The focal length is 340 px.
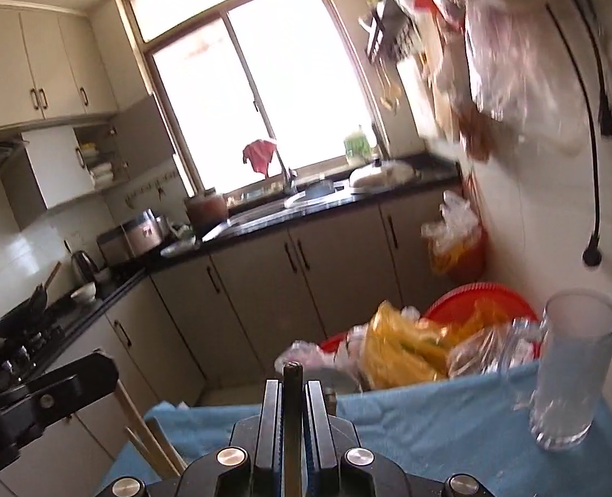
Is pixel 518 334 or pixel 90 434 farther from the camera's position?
pixel 90 434

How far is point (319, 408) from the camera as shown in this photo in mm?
97

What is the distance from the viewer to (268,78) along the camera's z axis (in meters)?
1.744

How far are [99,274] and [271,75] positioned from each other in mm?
1420

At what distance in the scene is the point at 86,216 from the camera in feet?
5.888

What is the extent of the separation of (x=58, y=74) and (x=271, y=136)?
1299 mm

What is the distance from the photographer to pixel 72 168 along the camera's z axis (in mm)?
1422

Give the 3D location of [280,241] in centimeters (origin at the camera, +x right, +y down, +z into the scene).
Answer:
(-10.4, -2.9, 136.4)

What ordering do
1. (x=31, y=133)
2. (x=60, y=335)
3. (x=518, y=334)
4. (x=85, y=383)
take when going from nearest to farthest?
1. (x=85, y=383)
2. (x=518, y=334)
3. (x=60, y=335)
4. (x=31, y=133)

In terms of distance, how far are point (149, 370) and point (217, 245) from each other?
640 millimetres

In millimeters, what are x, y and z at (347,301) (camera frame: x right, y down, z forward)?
(178, 222, 1417)

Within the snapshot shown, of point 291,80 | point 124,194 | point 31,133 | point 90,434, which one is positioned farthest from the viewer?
point 124,194

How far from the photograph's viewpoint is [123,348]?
120.5 cm

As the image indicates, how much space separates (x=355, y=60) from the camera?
5.130 feet

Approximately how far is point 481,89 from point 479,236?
2.267 ft

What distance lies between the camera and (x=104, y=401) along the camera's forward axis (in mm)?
1015

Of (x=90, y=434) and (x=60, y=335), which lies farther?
(x=60, y=335)

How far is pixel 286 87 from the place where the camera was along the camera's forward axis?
1750 mm

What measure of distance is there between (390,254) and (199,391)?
120.6cm

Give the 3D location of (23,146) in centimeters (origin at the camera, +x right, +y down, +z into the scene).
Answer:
(-119.2, -51.0, 102.7)

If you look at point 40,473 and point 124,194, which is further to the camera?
point 124,194

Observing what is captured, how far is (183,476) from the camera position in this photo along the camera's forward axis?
6.1cm

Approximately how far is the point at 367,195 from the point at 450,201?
0.350 meters
